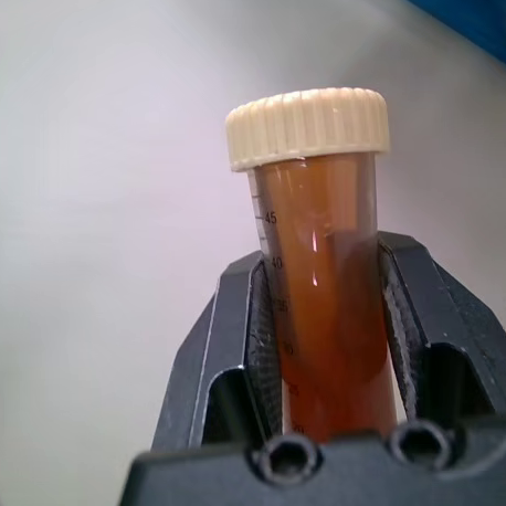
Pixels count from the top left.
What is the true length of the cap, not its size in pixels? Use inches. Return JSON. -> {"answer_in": 1.2}
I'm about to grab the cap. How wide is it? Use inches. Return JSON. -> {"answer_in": 0.5}
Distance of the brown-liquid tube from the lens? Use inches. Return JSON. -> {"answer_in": 3.1}
